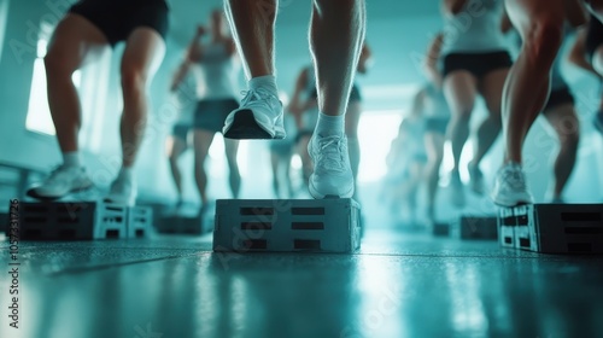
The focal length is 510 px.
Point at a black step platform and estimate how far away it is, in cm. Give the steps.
Location: (81, 221)
Edge pixels: (7, 229), (152, 221)
Size in the image = sqrt((152 - 7)**2 + (229 - 221)**2) = 145 px
Real size ~ 54.8 cm
Depth = focal length * real size / size in the image = 510 * 54.8 / 145 = 192.7 cm
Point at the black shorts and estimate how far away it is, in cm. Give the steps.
Location: (476, 63)
Edge pixels: (444, 64), (511, 60)
Size in the image = sqrt((511 - 444)**2 + (64 - 60)**2) = 67 px
Real size ~ 38.0 cm
Depth = focal length * real size / size in the image = 510 * 38.0 / 67 = 289.3 cm
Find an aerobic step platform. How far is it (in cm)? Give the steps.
Location: (287, 225)
Edge pixels: (215, 225), (359, 225)
Size in the image = 359 - 215 = 144 px
Real size ~ 40.1 cm
Depth = focal length * real size / size in the image = 510 * 40.1 / 144 = 142.0 cm
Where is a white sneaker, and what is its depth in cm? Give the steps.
Location: (62, 184)
Edge pixels: (27, 193), (87, 175)
Size in the image = sqrt((87 - 27)**2 + (193 - 175)**2) = 63 px
Real size ~ 23.5 cm
Depth = focal length * real size / size in the image = 510 * 23.5 / 63 = 190.2 cm
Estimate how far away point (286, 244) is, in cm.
142.1
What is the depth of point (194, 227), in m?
3.363
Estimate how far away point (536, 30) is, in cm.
173.5
